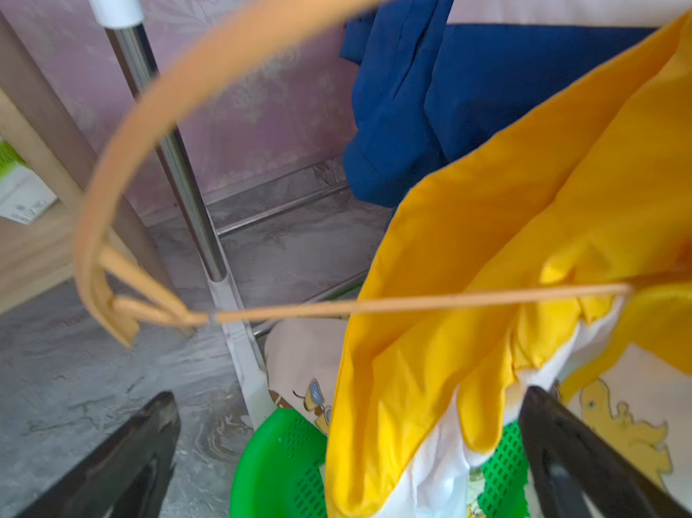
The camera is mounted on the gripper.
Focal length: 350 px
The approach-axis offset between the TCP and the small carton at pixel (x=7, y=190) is 18.3 centimeters.
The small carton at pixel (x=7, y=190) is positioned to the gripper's left.
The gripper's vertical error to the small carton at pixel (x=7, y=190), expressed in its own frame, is 2.2 centimeters down.
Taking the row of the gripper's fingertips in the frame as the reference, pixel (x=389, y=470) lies below it.
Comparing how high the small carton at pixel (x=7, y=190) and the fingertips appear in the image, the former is higher.
